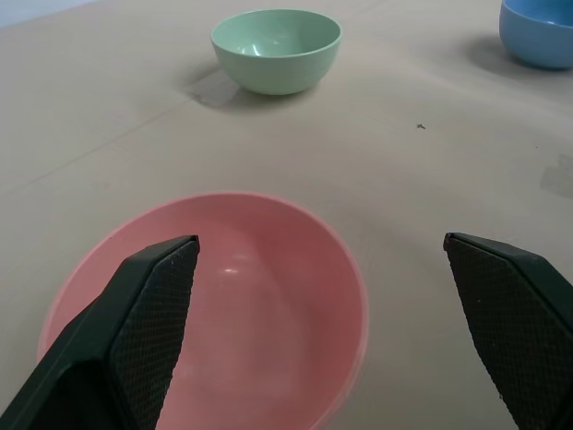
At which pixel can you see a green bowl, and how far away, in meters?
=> (277, 48), 0.39m
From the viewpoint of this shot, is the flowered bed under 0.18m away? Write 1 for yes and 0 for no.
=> not in view
